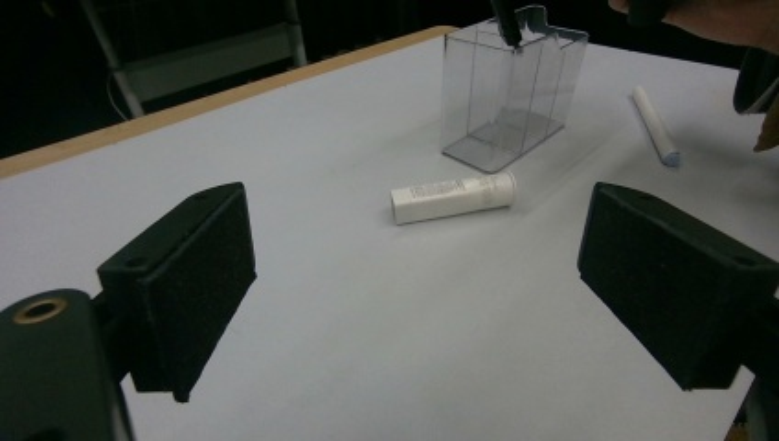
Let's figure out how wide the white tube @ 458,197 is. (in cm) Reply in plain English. Edge to edge, the white tube @ 458,197 spans 2.4cm.
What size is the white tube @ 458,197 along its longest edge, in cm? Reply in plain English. A ruler laid along the white tube @ 458,197 would read about 8.8cm.
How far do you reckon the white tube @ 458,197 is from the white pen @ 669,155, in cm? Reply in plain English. The distance from the white tube @ 458,197 to the white pen @ 669,155 is 19.2cm.
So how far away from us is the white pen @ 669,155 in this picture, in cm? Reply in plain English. The distance from the camera to the white pen @ 669,155 is 32.7cm.
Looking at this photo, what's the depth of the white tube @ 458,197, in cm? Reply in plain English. The camera sees the white tube @ 458,197 at a depth of 28.2cm.
